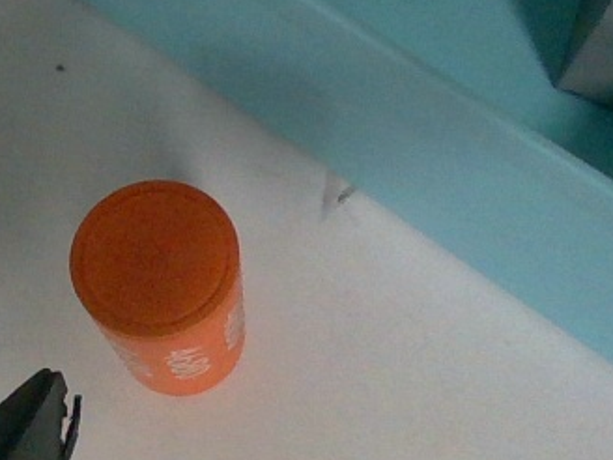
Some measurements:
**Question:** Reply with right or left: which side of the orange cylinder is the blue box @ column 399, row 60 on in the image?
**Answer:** right

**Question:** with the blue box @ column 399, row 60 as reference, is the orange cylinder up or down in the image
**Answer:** down

